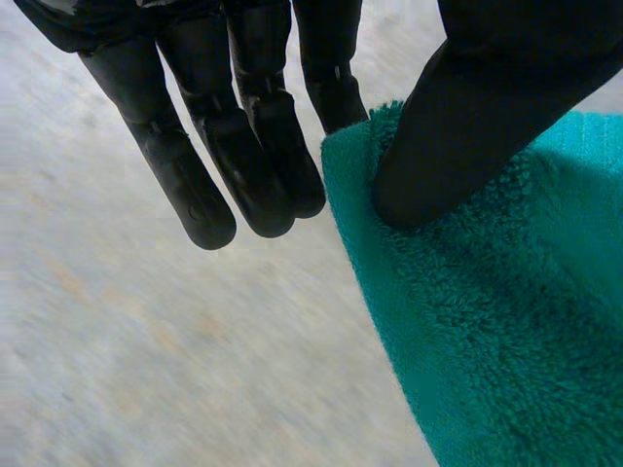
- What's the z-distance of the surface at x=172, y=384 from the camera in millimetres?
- 512 mm
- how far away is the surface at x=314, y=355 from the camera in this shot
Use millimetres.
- 527 mm
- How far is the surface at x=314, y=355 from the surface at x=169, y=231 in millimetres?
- 276 mm
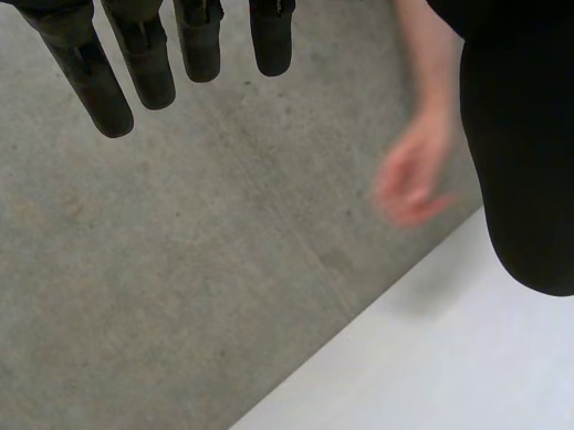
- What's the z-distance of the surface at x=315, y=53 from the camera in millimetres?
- 739 mm
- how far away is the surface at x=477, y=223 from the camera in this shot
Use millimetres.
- 773 mm
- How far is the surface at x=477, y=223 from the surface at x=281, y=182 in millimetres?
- 359 mm
